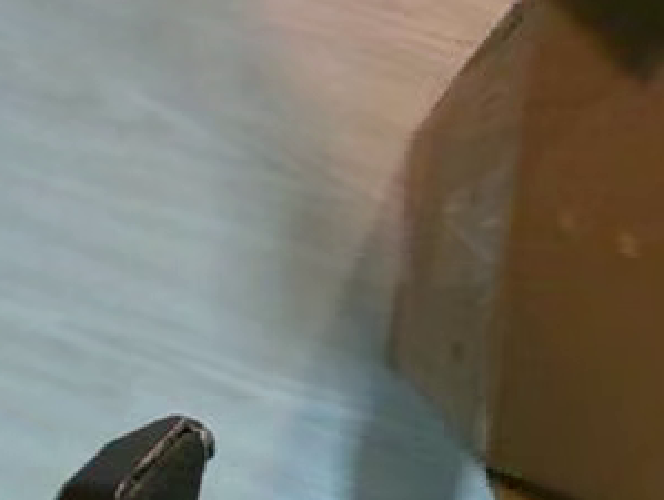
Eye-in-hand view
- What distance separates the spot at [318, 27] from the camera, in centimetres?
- It's 65.2 cm away.
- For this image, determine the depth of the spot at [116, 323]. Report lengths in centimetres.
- 64.1 cm, roughly.
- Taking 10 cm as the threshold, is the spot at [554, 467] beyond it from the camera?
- yes
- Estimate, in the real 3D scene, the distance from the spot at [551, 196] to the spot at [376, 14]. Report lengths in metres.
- Close to 0.340 m.
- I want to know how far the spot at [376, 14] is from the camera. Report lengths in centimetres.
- Close to 65.5 cm.
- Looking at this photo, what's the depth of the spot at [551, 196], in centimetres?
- The depth is 35.1 cm.
